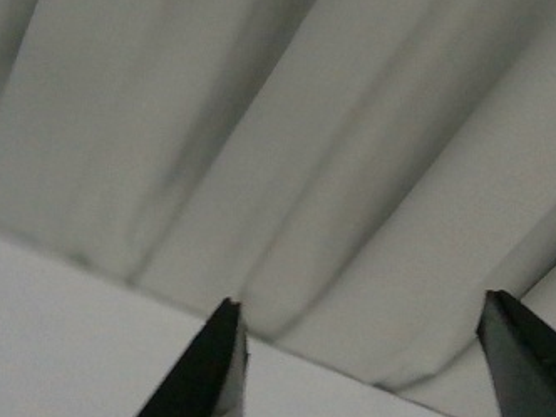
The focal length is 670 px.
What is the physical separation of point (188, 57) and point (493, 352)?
1.209 feet

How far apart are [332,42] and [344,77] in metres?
0.03

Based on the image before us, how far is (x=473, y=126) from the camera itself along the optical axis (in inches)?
17.21

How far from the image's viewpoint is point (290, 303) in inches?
22.49

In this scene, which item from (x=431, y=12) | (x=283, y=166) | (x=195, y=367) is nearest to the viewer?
(x=195, y=367)

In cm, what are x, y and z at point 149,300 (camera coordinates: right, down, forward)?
(-10.6, 7.5, 55.8)

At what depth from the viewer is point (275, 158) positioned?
46.9cm

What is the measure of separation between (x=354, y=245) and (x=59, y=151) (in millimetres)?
235

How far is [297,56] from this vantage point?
1.358ft

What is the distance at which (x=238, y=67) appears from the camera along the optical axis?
1.443ft

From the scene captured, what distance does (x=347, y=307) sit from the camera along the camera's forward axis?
558mm

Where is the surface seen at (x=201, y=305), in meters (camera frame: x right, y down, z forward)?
(-0.065, 0.082, 0.576)

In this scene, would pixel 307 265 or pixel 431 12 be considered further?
pixel 307 265

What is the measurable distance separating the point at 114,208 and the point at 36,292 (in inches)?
3.34

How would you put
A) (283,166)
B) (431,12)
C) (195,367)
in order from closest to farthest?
(195,367) → (431,12) → (283,166)

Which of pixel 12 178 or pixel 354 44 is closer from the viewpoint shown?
pixel 354 44

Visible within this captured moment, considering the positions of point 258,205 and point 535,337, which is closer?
point 535,337

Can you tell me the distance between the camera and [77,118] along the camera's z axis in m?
0.48

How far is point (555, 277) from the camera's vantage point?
515mm

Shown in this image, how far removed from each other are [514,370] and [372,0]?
32.8 centimetres

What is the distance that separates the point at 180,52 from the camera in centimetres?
43.3

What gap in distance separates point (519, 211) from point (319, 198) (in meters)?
0.14

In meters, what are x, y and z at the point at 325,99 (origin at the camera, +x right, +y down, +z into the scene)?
(0.031, -0.071, 0.430)
